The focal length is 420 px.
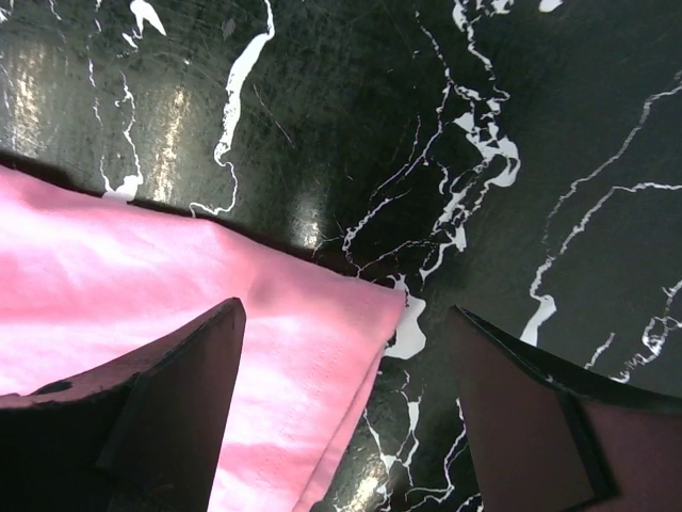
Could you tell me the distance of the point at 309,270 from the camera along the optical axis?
0.550 feet

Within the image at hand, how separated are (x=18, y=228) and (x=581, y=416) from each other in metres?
0.200

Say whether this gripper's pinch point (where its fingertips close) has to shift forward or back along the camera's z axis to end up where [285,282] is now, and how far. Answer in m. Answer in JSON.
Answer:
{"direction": "forward", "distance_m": 0.019}

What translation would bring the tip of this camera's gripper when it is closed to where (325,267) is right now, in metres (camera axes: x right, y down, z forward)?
(-0.006, -0.017, 0.021)

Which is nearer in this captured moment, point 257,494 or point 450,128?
point 450,128

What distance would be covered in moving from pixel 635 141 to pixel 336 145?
105 millimetres

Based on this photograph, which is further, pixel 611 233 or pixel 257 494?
pixel 257 494

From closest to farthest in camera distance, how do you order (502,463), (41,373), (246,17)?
(502,463)
(246,17)
(41,373)

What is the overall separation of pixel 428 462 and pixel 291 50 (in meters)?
0.191

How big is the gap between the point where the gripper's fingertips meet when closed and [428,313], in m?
0.044

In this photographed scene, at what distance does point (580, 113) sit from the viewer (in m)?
0.142

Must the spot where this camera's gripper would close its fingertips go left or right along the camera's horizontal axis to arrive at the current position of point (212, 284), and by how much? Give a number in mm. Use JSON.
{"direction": "left", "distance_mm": 53}

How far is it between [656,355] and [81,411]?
20.6 centimetres

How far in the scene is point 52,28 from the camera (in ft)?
0.473

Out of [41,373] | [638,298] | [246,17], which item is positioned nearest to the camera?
[246,17]

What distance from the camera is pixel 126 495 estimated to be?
7.4 centimetres

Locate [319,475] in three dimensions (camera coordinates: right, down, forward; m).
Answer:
(-0.013, 0.108, 0.209)

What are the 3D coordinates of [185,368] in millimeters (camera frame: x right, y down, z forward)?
(-38, 25, 98)

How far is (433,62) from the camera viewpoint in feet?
0.460

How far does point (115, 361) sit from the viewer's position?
0.093 metres

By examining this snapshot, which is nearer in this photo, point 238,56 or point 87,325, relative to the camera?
point 238,56

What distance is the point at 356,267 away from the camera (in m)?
0.169

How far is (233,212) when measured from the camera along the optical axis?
164 millimetres

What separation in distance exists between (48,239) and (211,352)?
10.3 centimetres

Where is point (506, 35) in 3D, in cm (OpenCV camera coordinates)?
(5.3, -7.4, 13.6)

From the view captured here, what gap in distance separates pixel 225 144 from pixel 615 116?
138 millimetres

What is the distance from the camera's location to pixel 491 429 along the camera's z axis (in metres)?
0.100
